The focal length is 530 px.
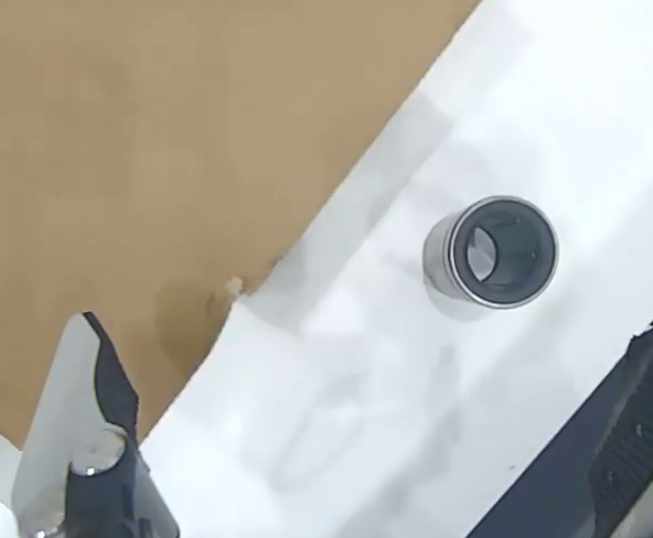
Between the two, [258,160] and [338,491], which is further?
[338,491]

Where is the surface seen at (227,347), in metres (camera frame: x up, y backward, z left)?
(-0.046, -0.305, 0.058)

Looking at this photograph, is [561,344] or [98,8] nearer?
[98,8]

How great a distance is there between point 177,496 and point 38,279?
0.668ft

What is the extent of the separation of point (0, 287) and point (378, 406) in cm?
20.7

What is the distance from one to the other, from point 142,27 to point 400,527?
0.932 feet

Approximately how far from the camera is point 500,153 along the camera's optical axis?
0.981 feet

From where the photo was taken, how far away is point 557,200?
29.8 cm

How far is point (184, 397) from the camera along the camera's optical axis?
0.306m

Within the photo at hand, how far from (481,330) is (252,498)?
0.166 metres

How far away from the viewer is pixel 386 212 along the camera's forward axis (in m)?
0.302

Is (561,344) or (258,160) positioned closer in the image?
(258,160)

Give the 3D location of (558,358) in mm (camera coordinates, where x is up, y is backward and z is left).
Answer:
(-54, -299, -136)

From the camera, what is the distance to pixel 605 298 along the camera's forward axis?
0.297 m

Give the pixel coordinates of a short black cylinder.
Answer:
(492, 255)

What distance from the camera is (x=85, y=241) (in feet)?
0.488

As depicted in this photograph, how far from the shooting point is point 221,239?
0.150 meters

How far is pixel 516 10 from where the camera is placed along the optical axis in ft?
0.977
